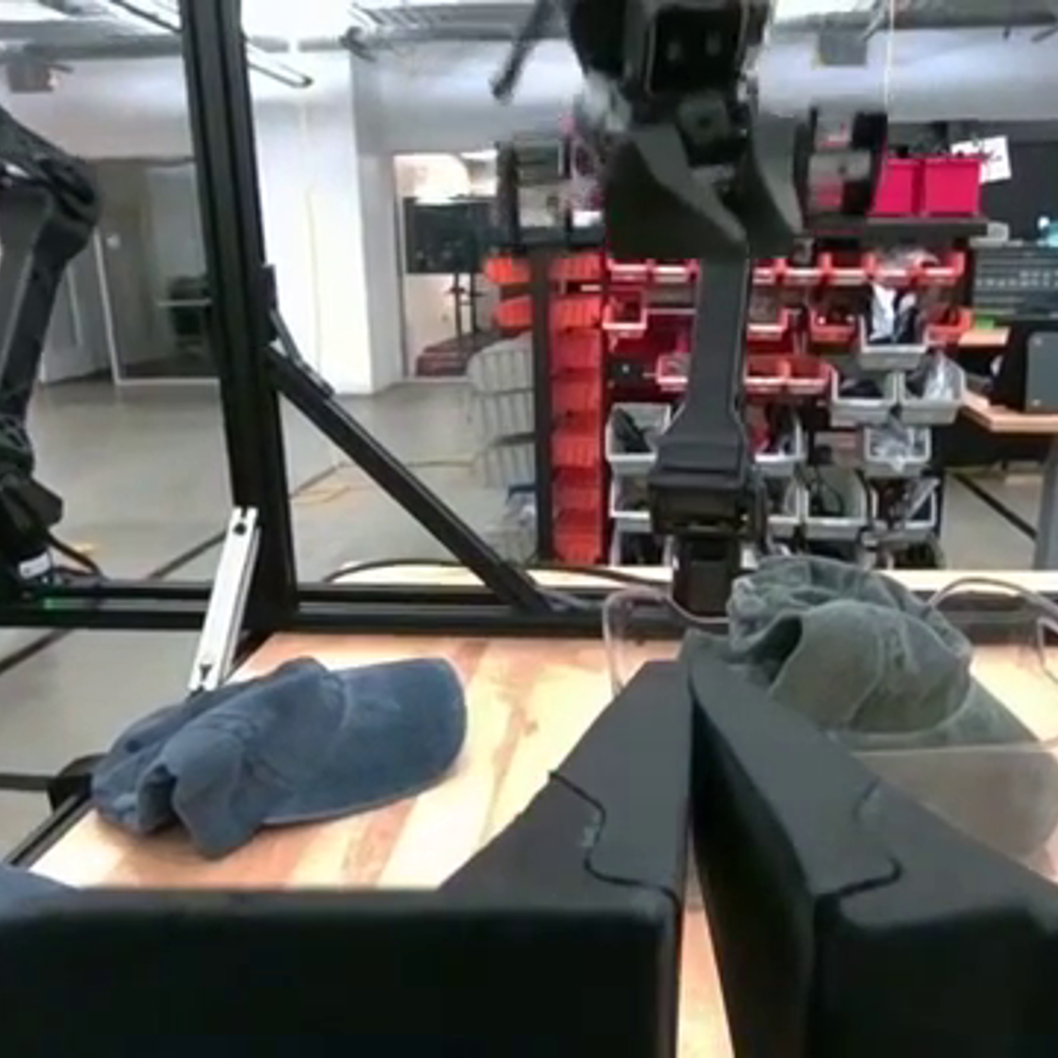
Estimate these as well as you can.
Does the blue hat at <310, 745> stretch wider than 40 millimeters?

yep

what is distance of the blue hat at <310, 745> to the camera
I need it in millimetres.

522

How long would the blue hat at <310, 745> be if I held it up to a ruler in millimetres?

208

